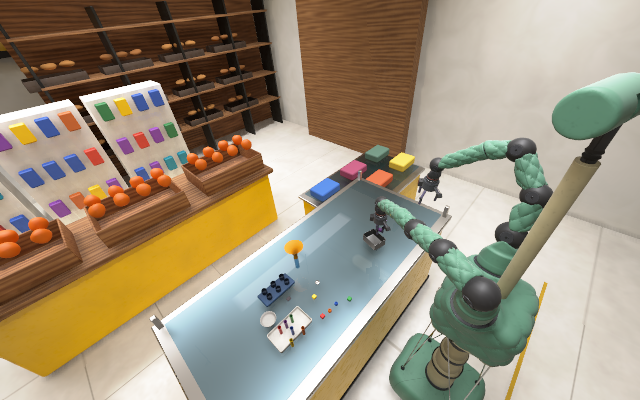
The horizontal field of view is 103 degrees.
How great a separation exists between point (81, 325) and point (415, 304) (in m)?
2.79

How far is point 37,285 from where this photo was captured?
5.853 ft

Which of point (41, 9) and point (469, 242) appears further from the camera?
point (41, 9)

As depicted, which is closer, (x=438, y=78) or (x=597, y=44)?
(x=597, y=44)

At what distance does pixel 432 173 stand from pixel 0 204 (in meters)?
4.30

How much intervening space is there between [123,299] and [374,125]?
3.74m

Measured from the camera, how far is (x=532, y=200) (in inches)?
38.44

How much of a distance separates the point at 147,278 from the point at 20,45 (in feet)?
11.21

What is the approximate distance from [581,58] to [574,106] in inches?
108.52

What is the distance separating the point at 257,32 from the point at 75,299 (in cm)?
498.6

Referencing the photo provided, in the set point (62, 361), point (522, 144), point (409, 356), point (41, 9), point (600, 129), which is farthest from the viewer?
point (41, 9)

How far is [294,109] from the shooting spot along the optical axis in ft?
18.15

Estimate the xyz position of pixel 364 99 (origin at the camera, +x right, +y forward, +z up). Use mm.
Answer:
(680, 3917, 1536)

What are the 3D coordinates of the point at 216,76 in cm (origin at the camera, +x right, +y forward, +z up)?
(-197.6, 489.2, 235.8)

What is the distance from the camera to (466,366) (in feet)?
5.68

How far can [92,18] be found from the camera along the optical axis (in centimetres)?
321.5

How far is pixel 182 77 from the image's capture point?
4.49 m

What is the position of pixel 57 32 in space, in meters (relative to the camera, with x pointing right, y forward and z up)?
(-3.198, 3.122, 2.041)

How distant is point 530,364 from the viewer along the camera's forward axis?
1884 mm

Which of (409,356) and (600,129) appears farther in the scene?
(409,356)

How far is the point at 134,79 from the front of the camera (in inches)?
158.49

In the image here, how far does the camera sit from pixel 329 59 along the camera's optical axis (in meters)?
4.00

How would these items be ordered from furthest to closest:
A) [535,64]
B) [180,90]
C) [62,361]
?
[180,90]
[535,64]
[62,361]
